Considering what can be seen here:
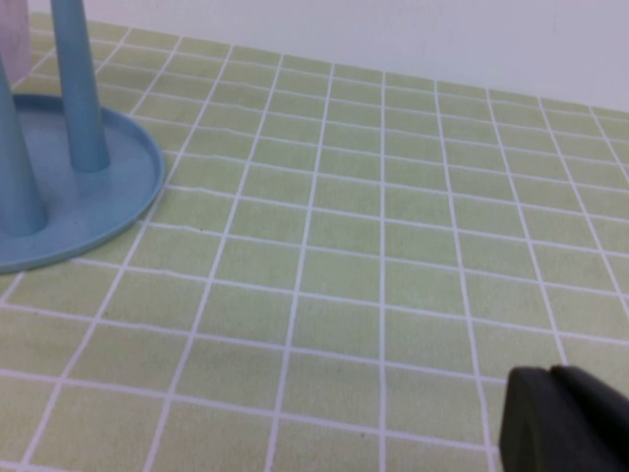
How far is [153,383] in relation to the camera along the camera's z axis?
0.276m

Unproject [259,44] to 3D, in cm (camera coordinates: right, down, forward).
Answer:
(-4.6, -19.2, 57.3)

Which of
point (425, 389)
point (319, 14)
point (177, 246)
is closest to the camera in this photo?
point (425, 389)

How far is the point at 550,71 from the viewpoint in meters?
0.556

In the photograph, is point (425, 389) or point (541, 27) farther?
point (541, 27)

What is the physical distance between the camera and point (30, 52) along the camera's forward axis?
0.514 meters

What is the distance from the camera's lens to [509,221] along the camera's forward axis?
0.411 metres

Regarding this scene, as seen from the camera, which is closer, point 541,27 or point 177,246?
point 177,246

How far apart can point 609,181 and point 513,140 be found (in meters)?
0.081

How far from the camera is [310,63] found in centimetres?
56.6

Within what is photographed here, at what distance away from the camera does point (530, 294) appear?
0.356 meters

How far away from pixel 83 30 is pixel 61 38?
0.041ft

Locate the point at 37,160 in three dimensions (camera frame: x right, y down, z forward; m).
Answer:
(-0.176, -0.054, 0.392)

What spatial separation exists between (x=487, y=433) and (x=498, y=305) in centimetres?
8.9

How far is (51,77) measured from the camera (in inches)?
19.16

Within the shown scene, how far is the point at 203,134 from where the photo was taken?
0.448 metres

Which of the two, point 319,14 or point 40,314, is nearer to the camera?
point 40,314

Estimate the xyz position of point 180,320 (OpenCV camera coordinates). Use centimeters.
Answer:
(-6.6, 3.9, 30.7)

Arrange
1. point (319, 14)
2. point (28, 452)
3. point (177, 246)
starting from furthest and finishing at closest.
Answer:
point (319, 14) → point (177, 246) → point (28, 452)

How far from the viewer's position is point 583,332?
1.107ft

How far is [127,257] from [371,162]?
0.652ft

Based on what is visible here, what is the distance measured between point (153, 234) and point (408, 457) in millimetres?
192

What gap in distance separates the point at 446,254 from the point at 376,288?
0.060 metres
